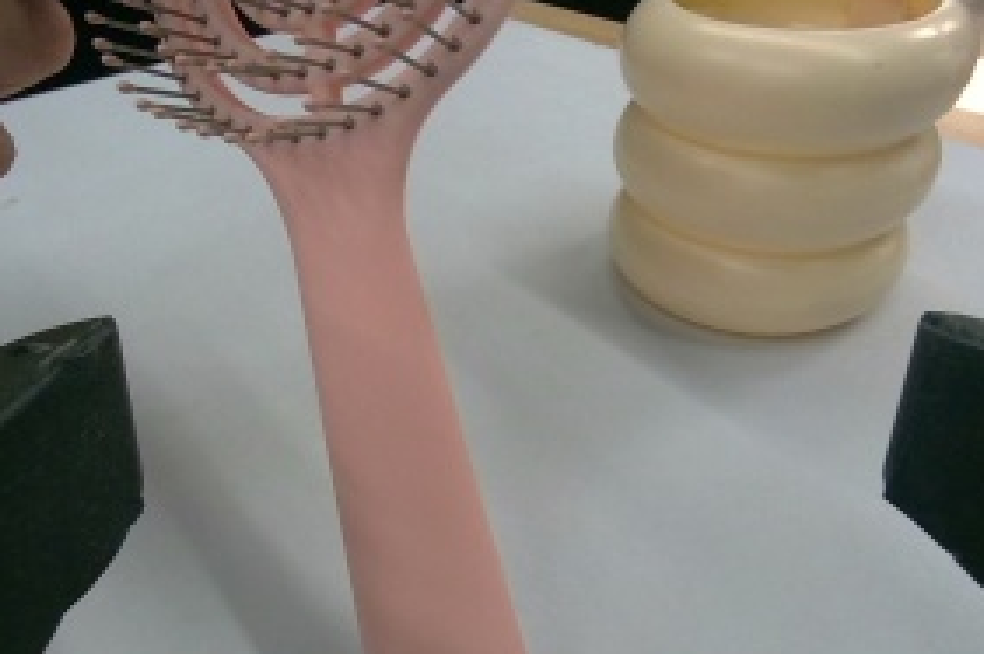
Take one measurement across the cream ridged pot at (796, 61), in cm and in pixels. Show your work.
Actual size ≈ 9.7 cm
Edge pixels: (617, 136), (939, 159)
Apparent size = √((939 - 617)² + (159 - 136)²) = 323 px
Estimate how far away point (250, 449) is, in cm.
23.5
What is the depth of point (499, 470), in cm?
22.2
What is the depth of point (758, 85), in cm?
20.3
